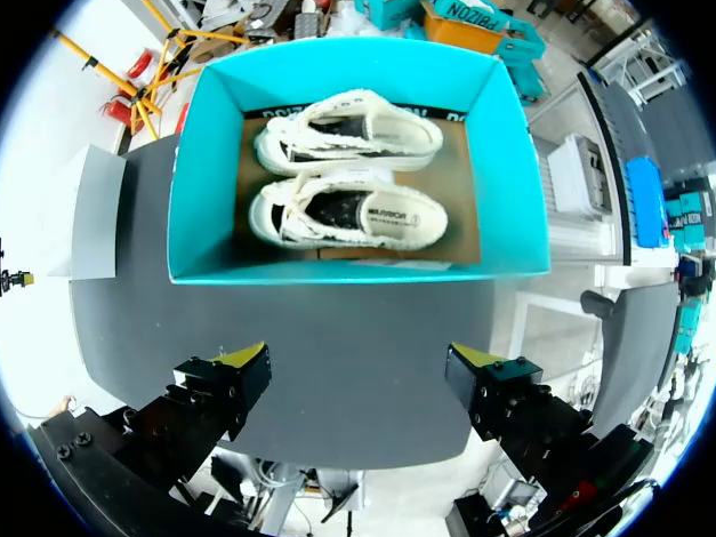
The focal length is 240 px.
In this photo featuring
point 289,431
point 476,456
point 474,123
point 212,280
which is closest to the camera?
point 212,280

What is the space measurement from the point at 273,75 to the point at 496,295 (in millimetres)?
476

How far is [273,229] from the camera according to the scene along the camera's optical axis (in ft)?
0.944

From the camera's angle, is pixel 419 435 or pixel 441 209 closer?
pixel 441 209

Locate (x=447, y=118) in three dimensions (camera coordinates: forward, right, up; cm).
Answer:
(32.6, 14.8, 24.9)

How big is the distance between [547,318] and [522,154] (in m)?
1.330

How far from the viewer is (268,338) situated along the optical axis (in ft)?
1.158

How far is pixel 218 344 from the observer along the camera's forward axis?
35.3 cm

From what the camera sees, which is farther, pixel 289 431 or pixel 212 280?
pixel 289 431

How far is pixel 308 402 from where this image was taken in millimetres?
356

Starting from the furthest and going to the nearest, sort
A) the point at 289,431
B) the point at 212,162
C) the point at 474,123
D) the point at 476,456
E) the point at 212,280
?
1. the point at 476,456
2. the point at 289,431
3. the point at 474,123
4. the point at 212,162
5. the point at 212,280

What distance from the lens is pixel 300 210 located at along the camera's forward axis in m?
0.264

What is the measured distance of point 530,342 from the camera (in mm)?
1081

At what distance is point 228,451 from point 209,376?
533mm

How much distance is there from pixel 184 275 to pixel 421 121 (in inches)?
14.17

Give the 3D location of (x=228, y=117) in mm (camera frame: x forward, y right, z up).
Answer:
(277, -199, 230)

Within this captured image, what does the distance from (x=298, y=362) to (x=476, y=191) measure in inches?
15.32

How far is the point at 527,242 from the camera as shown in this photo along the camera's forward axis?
0.224 meters

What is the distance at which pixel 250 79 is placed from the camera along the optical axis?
23.5 cm

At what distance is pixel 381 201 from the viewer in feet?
0.991

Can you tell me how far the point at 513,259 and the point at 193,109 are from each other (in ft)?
1.439

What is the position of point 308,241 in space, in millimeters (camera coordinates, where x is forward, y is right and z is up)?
(289, -60, 33)

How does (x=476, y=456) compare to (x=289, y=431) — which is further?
(x=476, y=456)
